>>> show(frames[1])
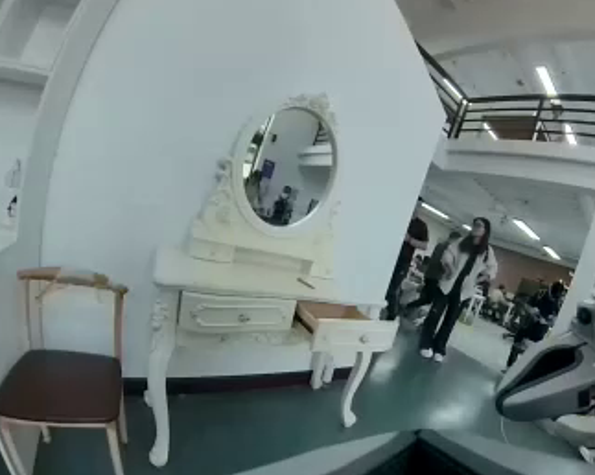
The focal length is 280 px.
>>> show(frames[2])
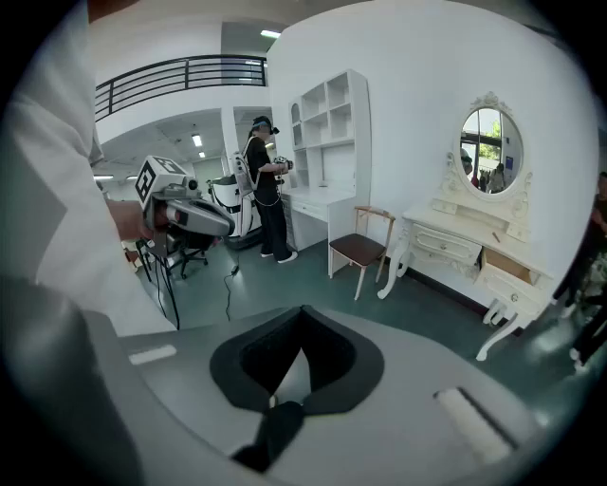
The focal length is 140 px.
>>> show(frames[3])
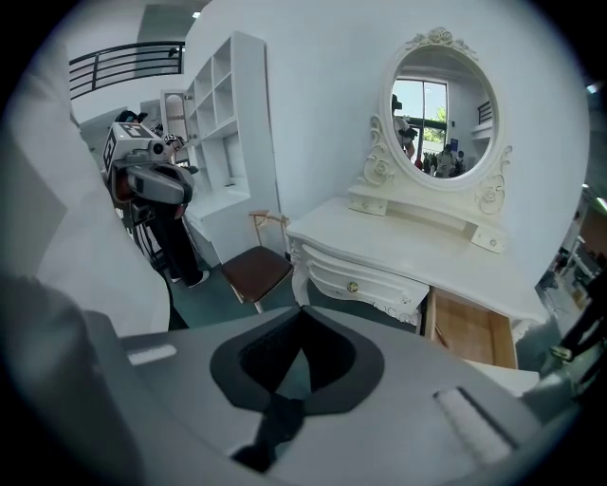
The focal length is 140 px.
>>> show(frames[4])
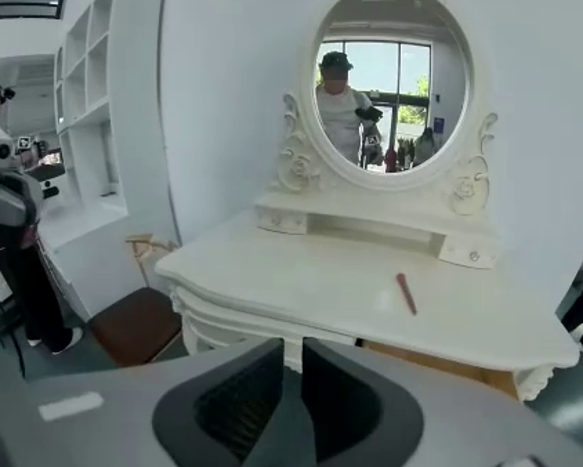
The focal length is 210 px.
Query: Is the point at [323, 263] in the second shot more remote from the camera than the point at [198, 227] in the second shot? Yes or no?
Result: Yes
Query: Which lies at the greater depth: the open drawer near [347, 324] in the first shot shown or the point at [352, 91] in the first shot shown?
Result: The point at [352, 91] in the first shot shown
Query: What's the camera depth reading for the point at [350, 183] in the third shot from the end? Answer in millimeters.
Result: 1400 mm
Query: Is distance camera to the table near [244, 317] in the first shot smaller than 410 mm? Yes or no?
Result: No
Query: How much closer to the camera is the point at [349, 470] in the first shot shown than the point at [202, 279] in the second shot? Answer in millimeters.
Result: 1400 mm
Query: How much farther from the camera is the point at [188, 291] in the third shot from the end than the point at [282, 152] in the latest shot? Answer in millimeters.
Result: 664 mm
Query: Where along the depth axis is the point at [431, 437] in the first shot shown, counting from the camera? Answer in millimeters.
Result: 74 mm
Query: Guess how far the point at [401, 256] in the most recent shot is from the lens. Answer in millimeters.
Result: 503 mm
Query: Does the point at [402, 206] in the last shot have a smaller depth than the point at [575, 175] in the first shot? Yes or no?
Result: Yes
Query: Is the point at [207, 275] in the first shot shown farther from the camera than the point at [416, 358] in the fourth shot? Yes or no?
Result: Yes
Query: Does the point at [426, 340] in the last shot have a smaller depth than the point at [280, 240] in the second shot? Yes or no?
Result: Yes
